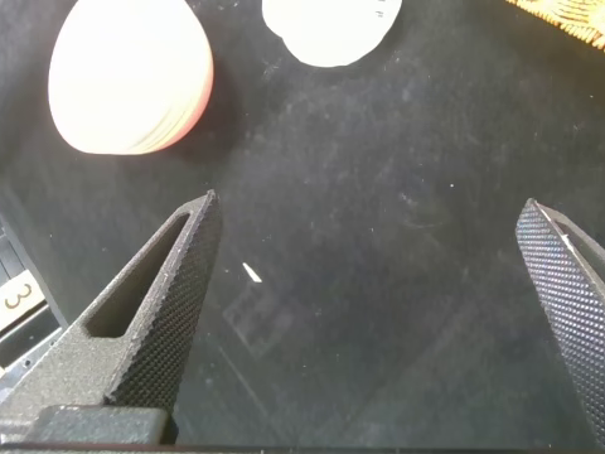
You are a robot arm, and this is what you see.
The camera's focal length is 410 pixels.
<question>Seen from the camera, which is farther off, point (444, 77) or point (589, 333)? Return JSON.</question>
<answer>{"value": "point (444, 77)"}</answer>
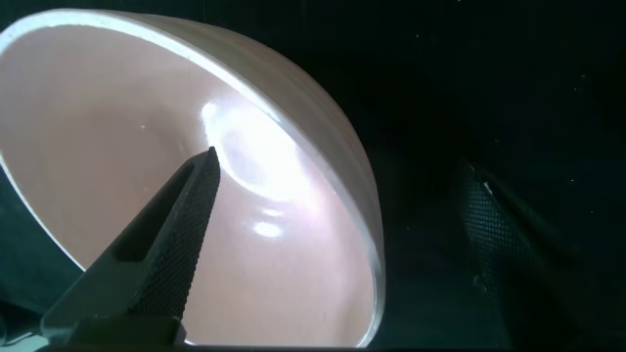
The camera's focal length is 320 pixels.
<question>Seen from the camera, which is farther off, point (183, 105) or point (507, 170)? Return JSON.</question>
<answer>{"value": "point (183, 105)"}</answer>
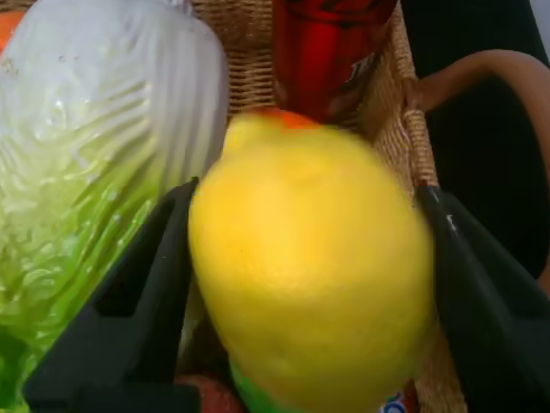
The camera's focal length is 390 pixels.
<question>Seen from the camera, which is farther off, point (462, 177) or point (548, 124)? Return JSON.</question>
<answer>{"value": "point (462, 177)"}</answer>
